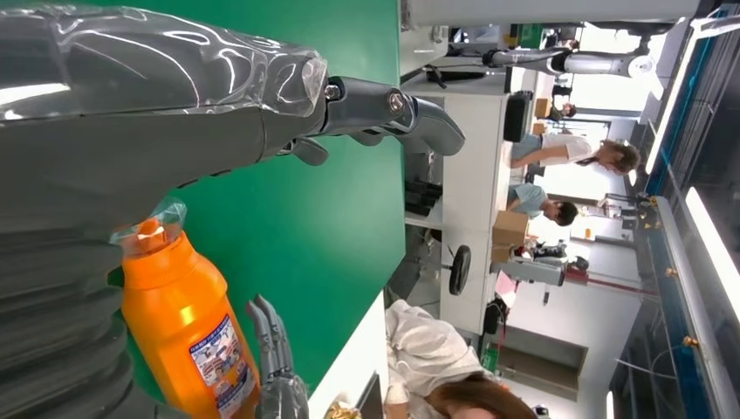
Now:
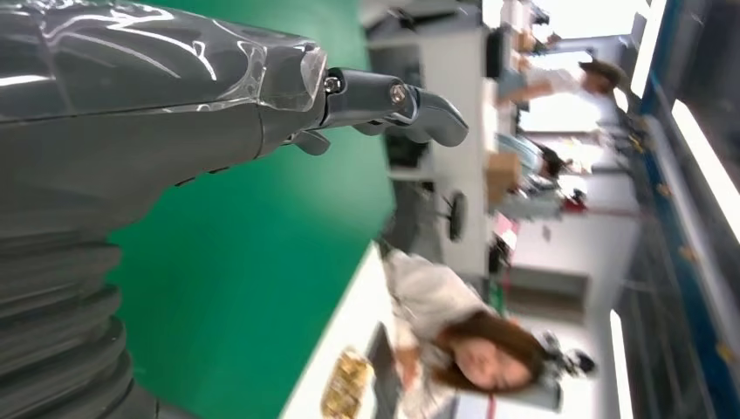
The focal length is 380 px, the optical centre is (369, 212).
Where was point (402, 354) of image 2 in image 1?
[393, 408]
